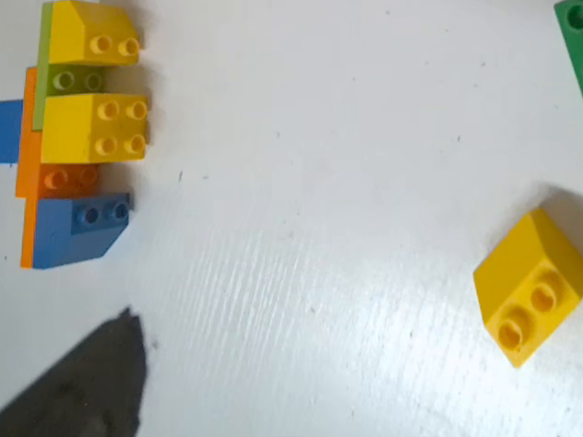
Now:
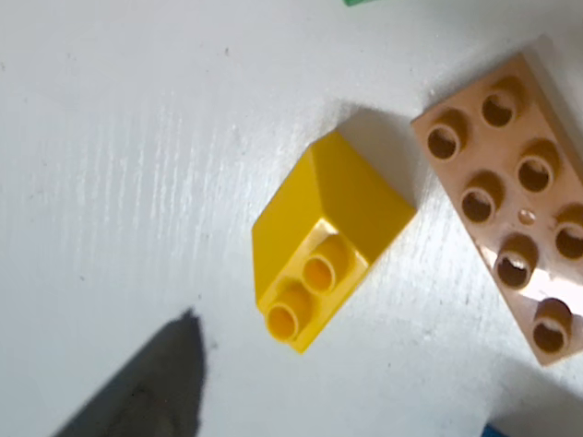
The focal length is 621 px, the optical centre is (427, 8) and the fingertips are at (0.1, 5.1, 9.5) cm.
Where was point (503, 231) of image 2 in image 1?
out of view
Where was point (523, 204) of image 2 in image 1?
out of view
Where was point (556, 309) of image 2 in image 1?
out of view
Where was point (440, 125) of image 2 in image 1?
out of view
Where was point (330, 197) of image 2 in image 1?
[548, 246]
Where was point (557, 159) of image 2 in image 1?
out of view
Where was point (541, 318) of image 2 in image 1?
out of view
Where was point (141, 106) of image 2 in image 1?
[386, 174]
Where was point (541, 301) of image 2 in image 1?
out of view
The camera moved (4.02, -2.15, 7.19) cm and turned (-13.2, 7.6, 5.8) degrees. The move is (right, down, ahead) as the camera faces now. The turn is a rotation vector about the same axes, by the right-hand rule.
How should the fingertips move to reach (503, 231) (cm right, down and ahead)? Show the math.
Match in image 1: out of view, so can't triangulate
Estimated depth ≈ 15.0 cm
Right of the camera ≈ 1.8 cm
Down from the camera ≈ 5.0 cm
From the fingertips = (right, down, depth) − fingertips = (1.8, 5.0, 15.0) − (0.1, 5.1, 9.5) = (1.7, -0.1, 5.5) cm
Would closing now pinch that exact spot? no
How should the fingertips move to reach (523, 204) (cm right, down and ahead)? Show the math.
Match in image 1: out of view, so can't triangulate
Estimated depth ≈ 14.8 cm
Right of the camera ≈ 2.3 cm
Down from the camera ≈ 4.4 cm
From the fingertips = (right, down, depth) − fingertips = (2.3, 4.4, 14.8) − (0.1, 5.1, 9.5) = (2.2, -0.7, 5.3) cm
Would closing now pinch that exact spot? no
